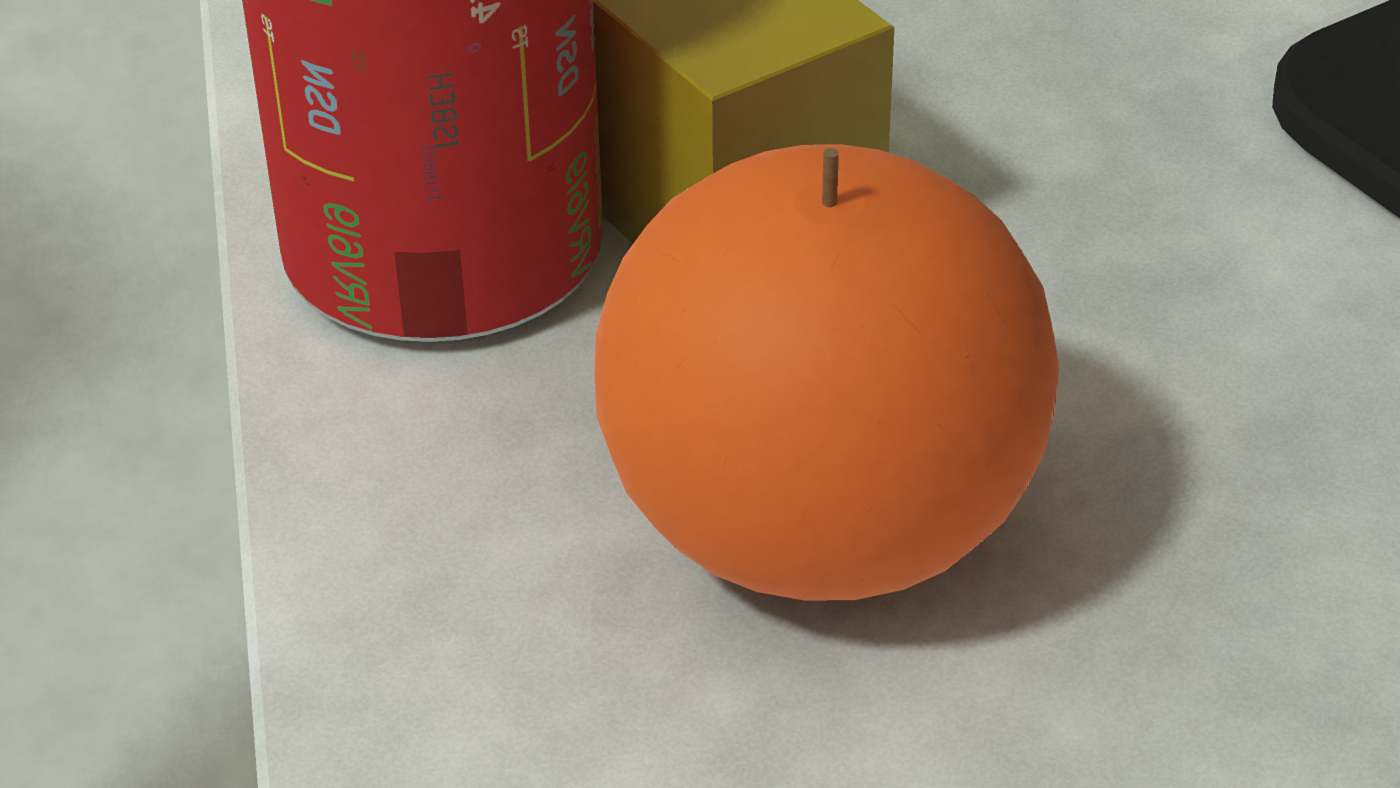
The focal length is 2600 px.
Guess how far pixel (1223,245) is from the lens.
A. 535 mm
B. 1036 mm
A.
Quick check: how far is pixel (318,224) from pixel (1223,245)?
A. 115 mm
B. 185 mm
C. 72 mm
B.
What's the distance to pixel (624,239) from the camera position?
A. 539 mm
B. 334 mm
A.
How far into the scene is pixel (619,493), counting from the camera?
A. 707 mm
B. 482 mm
B.
